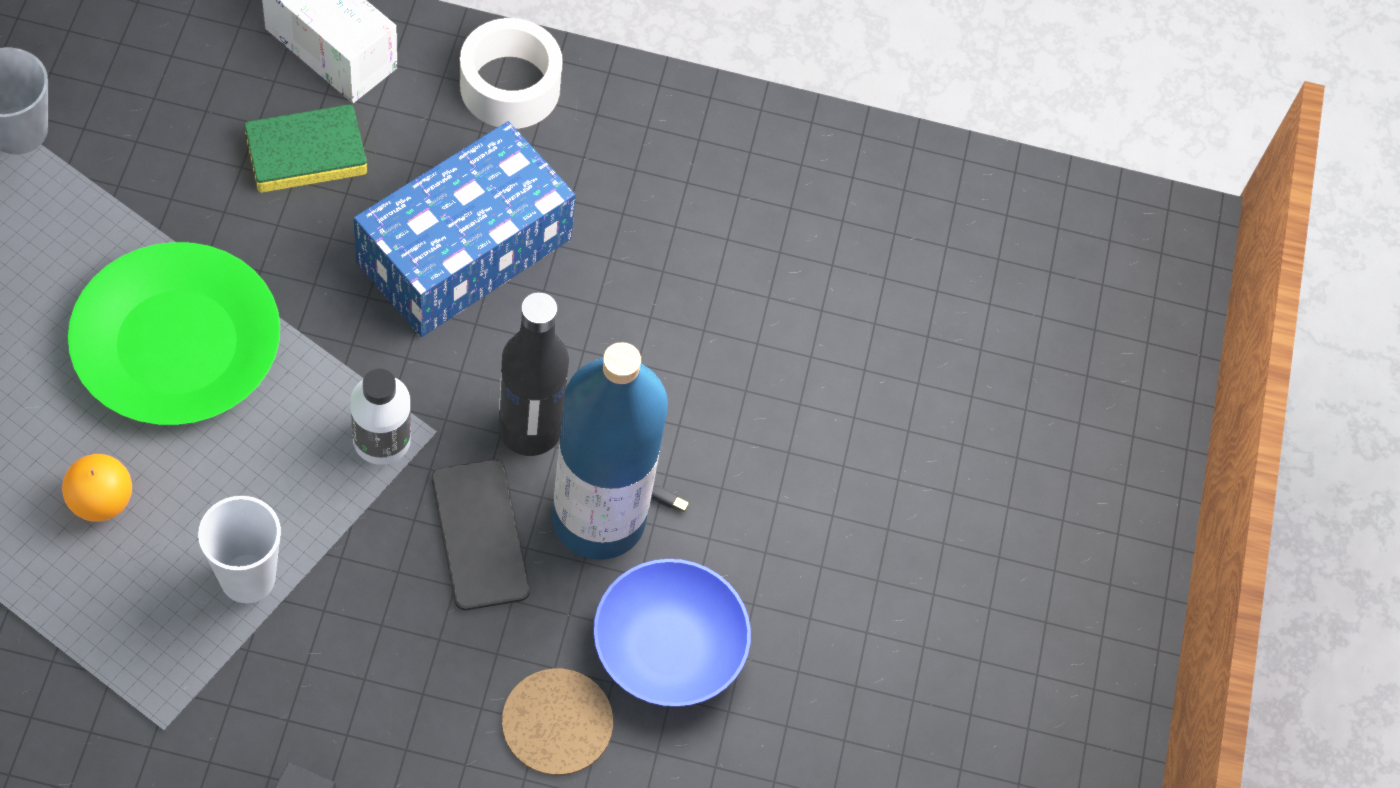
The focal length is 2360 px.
Of the pair the box at (x=464, y=228) and the spot at (x=604, y=37), the one farther out is the spot at (x=604, y=37).
By my estimate, the bowl at (x=672, y=632) is 2.15 m from the camera.
The bottle at (x=533, y=380) sits 2.09 m from the camera.
Between the spot at (x=143, y=602) and the spot at (x=1322, y=685), the more distant from the lens is the spot at (x=1322, y=685).
Taking depth into account, the box at (x=464, y=228) and the bottle at (x=533, y=380) are 0.21 m apart.
From the lens, the spot at (x=561, y=20) is about 3.19 m away.
